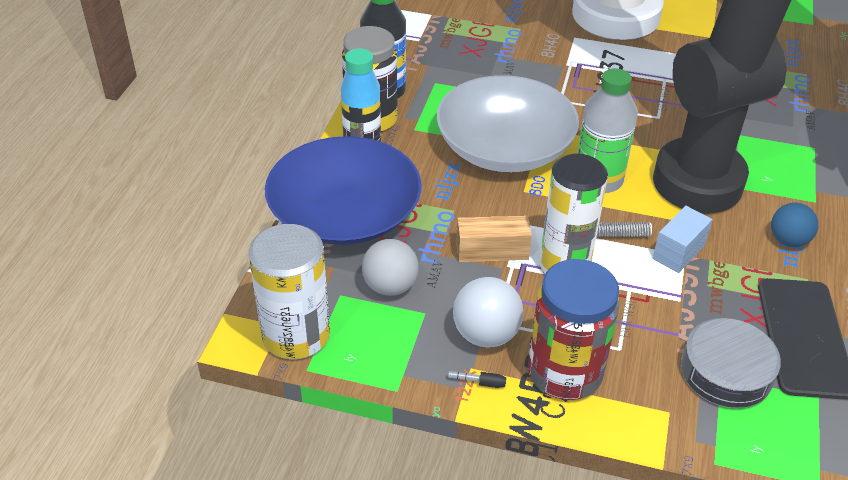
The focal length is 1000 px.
<question>Figure out whether the bowl located at (507, 122) or the ball located at (390, 267) is nearer the camera.</question>
<answer>the ball</answer>
<question>the camera and the jar located at (573, 329) more than 0.5 m apart? Answer yes or no.</question>
<answer>yes</answer>
<question>depth from camera for the bottle located at (610, 126)</question>
<answer>1.05 m</answer>
<question>What's the depth to point (808, 283)?</question>
<answer>1.01 m</answer>
<question>Depth ordering question: point (382, 89) in front of point (174, 51) relative to the camera? Answer yes or no.</question>
<answer>yes</answer>
<question>Point (218, 181) vs point (810, 294): is the first one farther from the camera? Answer yes or no.</question>
<answer>yes</answer>
<question>Taking 2 m as the threshold, is point (707, 154) beyond it from the camera? Answer yes or no.</question>
<answer>no</answer>
<question>How far is point (166, 318) from where the picture was taken?</question>
<answer>2.11 m</answer>
